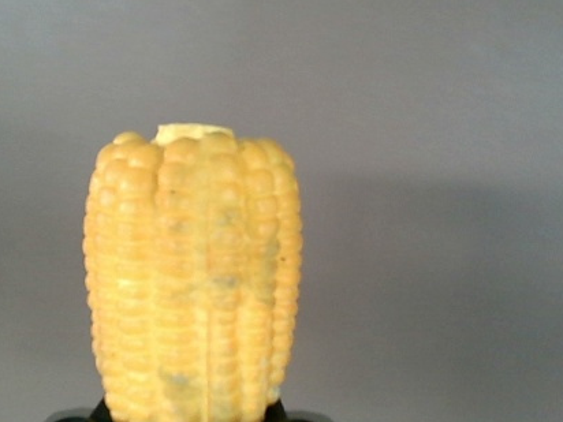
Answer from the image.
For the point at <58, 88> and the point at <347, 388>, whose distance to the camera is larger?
point at <347, 388>
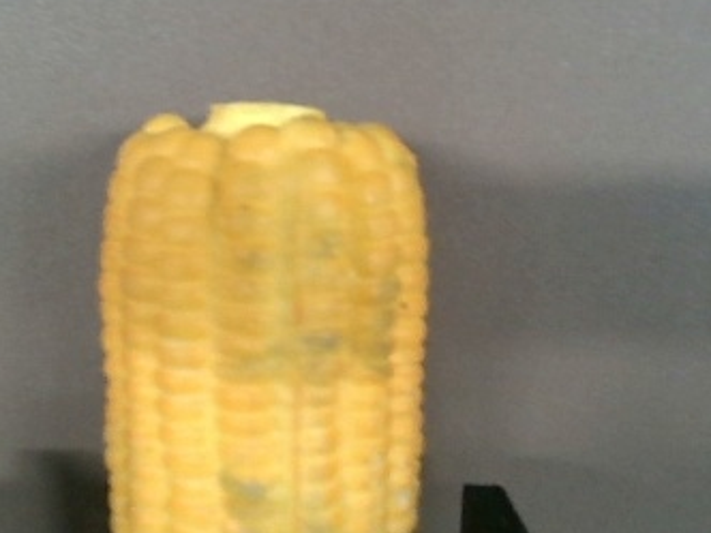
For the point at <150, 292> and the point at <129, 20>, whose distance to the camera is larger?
point at <129, 20>
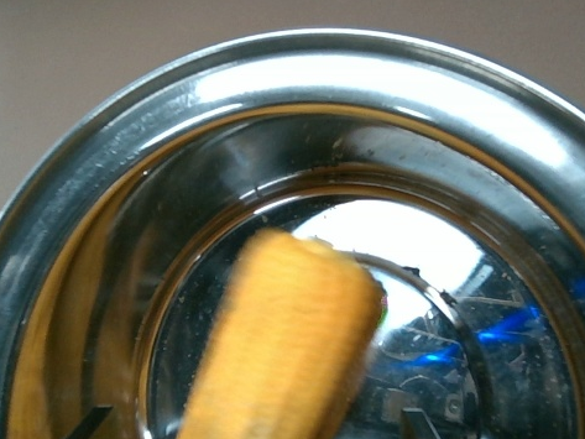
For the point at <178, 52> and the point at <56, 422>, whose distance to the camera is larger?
point at <178, 52>
